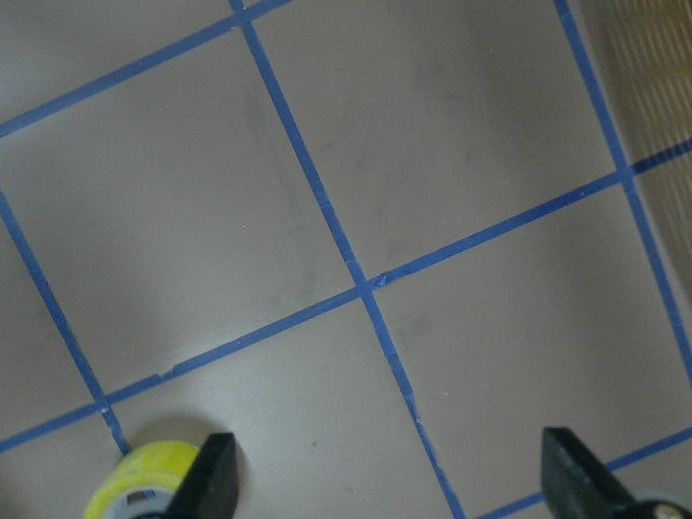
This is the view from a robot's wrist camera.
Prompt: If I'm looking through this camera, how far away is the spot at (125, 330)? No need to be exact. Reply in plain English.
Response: The distance between the lens and the spot at (125, 330) is 419 mm.

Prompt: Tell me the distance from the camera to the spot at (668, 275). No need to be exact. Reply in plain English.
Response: The distance between the lens and the spot at (668, 275) is 427 mm.

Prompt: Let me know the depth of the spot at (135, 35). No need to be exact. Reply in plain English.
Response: The range from the camera to the spot at (135, 35) is 392 mm.

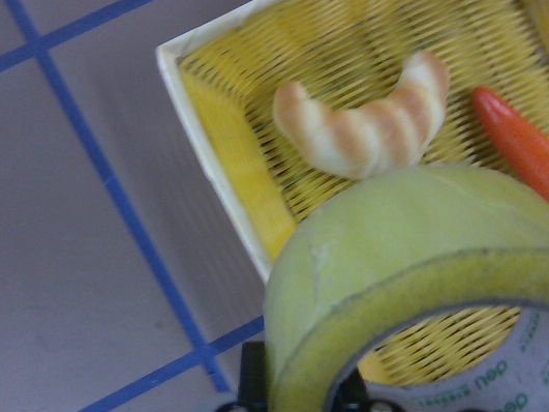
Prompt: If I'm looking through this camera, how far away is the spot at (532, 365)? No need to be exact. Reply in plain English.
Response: The distance between the lens and the spot at (532, 365) is 171 mm.

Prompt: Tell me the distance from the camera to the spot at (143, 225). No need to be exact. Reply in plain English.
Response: The distance between the lens and the spot at (143, 225) is 341 mm.

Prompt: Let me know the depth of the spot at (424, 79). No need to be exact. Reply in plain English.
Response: The range from the camera to the spot at (424, 79) is 318 mm.

